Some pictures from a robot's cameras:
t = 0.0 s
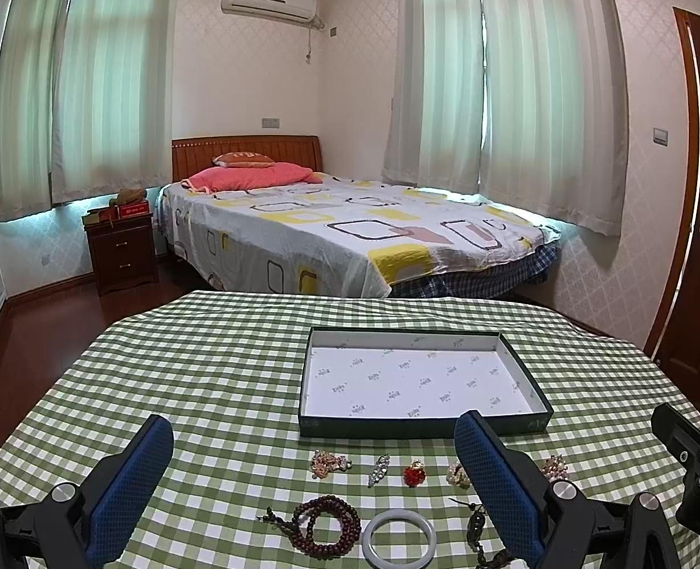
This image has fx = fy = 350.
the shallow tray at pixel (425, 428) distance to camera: 376 mm.
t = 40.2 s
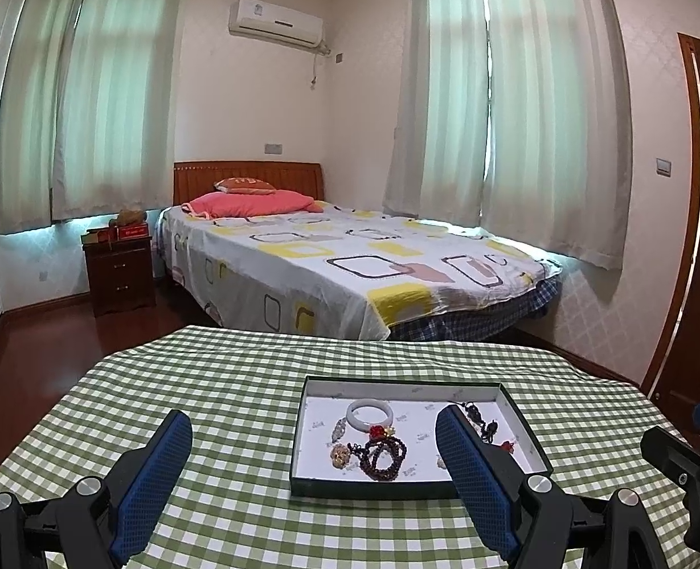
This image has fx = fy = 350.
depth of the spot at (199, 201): 2201 mm.
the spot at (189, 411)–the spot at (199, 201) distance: 2063 mm.
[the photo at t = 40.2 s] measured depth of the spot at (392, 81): 2374 mm.
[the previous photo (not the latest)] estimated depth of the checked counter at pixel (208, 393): 432 mm.
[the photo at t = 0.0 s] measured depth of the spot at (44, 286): 1784 mm.
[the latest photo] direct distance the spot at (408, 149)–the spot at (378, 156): 395 mm.
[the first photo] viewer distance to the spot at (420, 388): 477 mm.
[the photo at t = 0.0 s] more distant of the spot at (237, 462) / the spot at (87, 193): The spot at (87, 193).
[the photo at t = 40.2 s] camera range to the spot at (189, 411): 455 mm.
